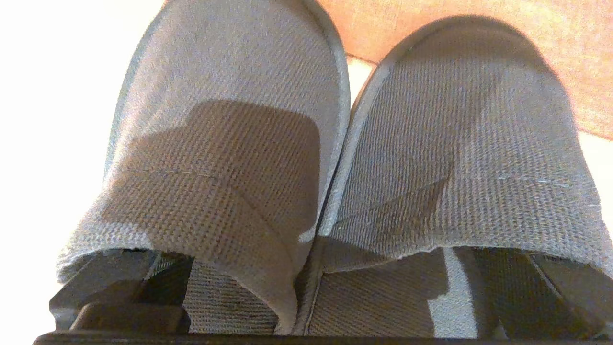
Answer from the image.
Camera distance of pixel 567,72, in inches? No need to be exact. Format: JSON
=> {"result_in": 8}
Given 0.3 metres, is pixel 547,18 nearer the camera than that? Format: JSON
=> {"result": true}
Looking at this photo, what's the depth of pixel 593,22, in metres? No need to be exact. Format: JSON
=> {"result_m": 0.20}
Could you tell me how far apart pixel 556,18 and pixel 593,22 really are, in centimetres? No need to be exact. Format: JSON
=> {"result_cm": 2}
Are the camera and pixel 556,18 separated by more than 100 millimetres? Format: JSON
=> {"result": true}
